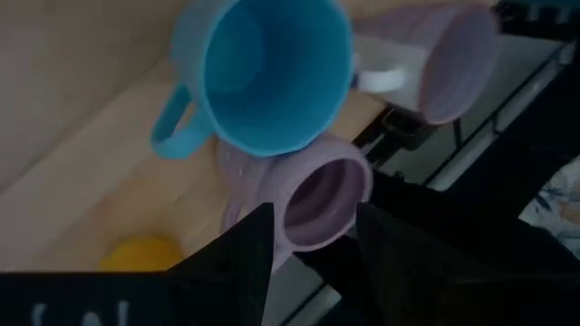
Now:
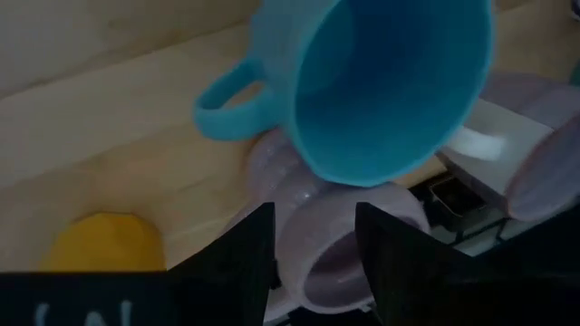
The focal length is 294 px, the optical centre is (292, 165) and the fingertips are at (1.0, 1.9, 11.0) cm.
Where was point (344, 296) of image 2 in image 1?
[327, 231]
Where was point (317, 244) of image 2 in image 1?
[282, 202]
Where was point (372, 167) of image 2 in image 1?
[295, 132]
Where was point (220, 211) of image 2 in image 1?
[215, 205]
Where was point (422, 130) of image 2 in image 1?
[323, 93]
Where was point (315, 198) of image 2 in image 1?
[269, 171]
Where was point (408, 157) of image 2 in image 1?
[322, 114]
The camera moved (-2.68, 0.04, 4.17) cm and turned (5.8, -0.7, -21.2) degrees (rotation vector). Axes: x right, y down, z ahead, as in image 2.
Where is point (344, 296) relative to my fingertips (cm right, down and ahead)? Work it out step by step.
In image 1: (327, 231)
Lens distortion: small
With the camera's turn undone = (327, 231) rotated by (-5.8, 0.7, 21.2) degrees = (299, 272)
Shift in x = 299 - 344 = -45 px
Pixels from centre = 299 - 292 = 7 px
Depth = (focal length × move right - pixels from centre × move ahead) / shift = (294 × (-2.68) - 7 × 4.17) / (-45) = (-787.92 - 29.19) / (-45) = -817.11 / (-45) = 18.2 cm
Right of the camera = (x - centre x) × depth / focal length = (344 - 292) × 18.2 / 294 = 3.2 cm
Down from the camera = (y - centre y) × depth / focal length = (296 - 165) × 18.2 / 294 = 8.1 cm
From the fingertips = (right, down, depth) - fingertips = (3.2, 8.1, 18.2) - (1.0, 1.9, 11.0) = (2.2, 6.2, 7.2) cm
Would closing now pinch that exact spot? no
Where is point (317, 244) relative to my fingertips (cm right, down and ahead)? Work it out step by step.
In image 1: (282, 202)
Lens distortion: small
With the camera's turn undone = (282, 202) rotated by (-5.8, 0.7, 21.2) degrees = (267, 226)
Shift in x = 267 - 317 = -50 px
Pixels from centre = 267 - 292 = -25 px
Depth = (focal length × move right - pixels from centre × move ahead) / shift = (294 × (-2.68) - (-25) × 4.17) / (-50) = (-787.92 - (-104.25)) / (-50) = -683.67 / (-50) = 13.7 cm
Right of the camera = (x - centre x) × depth / focal length = (317 - 292) × 13.7 / 294 = 1.2 cm
Down from the camera = (y - centre y) × depth / focal length = (244 - 165) × 13.7 / 294 = 3.7 cm
From the fingertips = (right, down, depth) - fingertips = (1.2, 3.7, 13.7) - (1.0, 1.9, 11.0) = (0.2, 1.8, 2.7) cm
Would closing now pinch that exact spot? no
